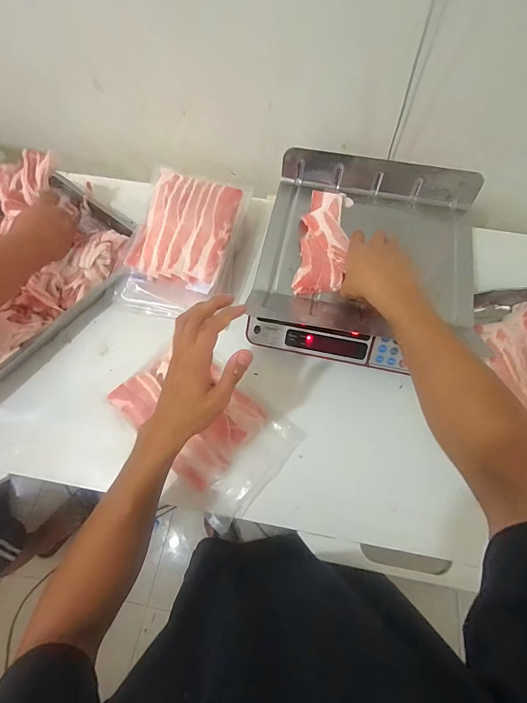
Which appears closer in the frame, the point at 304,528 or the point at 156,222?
the point at 304,528

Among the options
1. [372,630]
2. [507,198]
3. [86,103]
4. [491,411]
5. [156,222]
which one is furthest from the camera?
[86,103]

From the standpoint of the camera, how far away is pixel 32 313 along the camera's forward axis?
585mm

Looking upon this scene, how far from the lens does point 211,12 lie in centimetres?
61.0

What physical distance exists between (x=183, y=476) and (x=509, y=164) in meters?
0.854

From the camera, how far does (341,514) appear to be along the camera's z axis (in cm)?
51.7

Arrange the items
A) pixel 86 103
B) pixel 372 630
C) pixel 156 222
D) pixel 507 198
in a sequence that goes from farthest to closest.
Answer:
1. pixel 86 103
2. pixel 507 198
3. pixel 156 222
4. pixel 372 630

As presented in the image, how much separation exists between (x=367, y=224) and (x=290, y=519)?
20.27 inches

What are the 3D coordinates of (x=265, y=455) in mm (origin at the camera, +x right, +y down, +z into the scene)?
(3, 167, 528)

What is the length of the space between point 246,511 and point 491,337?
0.499 meters

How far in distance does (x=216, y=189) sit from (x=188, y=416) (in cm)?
45.9

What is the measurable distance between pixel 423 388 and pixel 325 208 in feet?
1.212

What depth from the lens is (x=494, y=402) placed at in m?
0.312

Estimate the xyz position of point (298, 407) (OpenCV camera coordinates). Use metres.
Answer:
(0.061, 0.096, 0.567)

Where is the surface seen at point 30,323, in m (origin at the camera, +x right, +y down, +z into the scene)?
(-0.416, -0.050, 0.584)

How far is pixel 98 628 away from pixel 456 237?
0.750 meters

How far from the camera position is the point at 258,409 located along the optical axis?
0.548 m

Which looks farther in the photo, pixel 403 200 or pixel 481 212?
pixel 481 212

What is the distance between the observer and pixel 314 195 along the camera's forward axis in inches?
23.51

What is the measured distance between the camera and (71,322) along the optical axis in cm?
61.8

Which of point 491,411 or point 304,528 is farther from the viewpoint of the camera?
point 304,528

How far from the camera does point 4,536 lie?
0.994 m

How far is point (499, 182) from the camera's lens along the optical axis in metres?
0.679
